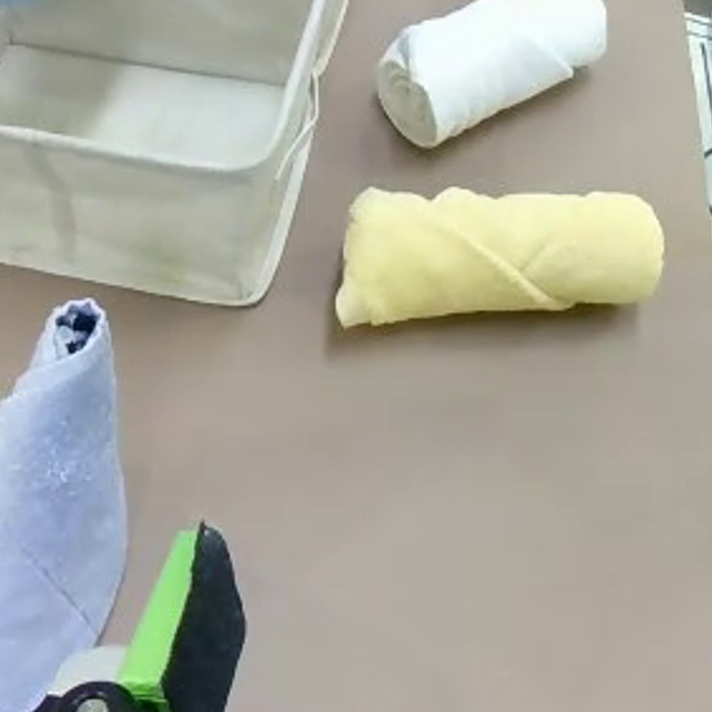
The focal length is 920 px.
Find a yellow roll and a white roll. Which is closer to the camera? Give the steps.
Yellow roll: at (458, 253), depth ≈ 57.3 cm
White roll: at (470, 64), depth ≈ 68.1 cm
Compare the depths: 57.3 < 68.1
Answer: yellow roll
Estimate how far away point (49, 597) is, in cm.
42.0
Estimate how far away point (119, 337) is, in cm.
57.9
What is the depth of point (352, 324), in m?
0.58
